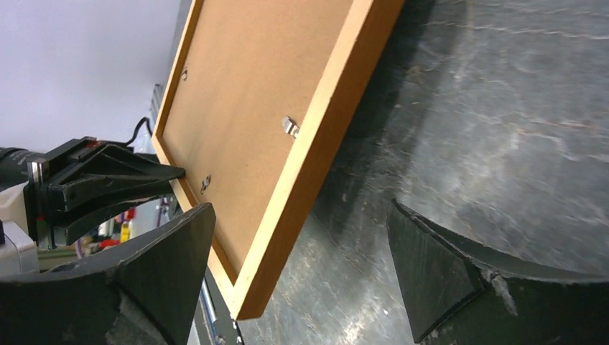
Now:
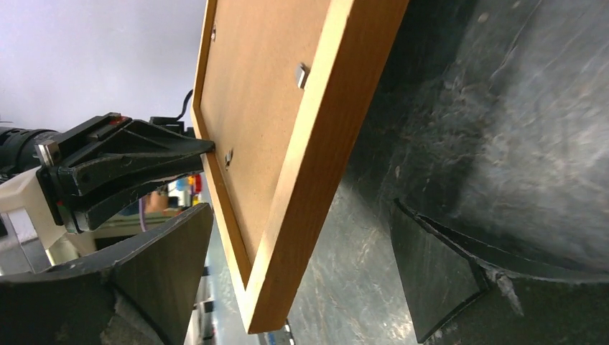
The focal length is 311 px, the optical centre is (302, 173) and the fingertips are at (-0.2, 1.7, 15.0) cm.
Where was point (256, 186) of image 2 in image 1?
[240, 205]
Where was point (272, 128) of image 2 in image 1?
[258, 160]
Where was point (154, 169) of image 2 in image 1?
[130, 190]
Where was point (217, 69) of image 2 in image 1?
[188, 105]
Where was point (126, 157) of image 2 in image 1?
[108, 178]
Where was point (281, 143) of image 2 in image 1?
[268, 171]
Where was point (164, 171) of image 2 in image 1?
[139, 193]
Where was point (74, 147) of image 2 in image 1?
[58, 166]
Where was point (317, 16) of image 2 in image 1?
[302, 87]
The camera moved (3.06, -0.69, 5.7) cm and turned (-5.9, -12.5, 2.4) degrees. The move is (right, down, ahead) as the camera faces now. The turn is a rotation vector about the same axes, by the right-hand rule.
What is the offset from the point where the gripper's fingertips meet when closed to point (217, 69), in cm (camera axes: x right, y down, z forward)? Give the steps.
In image 1: (188, 105)
Lens distortion: small
Corrected for the turn = (188, 105) rotated by (5.9, 12.5, -2.4) degrees = (255, 79)
Disparity in x = 255 - 217 = 38 px
Pixels from centre = 255 - 302 = -47 px
Depth = (focal length * move right - pixels from centre * move ahead) / disparity = (311 * 3.06 - (-47) * 5.7) / 38 = (951.66 - (-267.9)) / 38 = 1219.56 / 38 = 32.1 cm
Right of the camera = (x - centre x) * depth / focal length = (217 - 302) * 32.1 / 311 = -8.8 cm
Down from the camera = (y - centre y) * depth / focal length = (69 - 173) * 32.1 / 311 = -10.7 cm
Offset = (right, down, depth) - fingertips = (-8.8, -10.7, 32.1) - (-0.2, 1.7, 15.0) = (-8.6, -12.4, 17.1) cm
Between the fingers? no
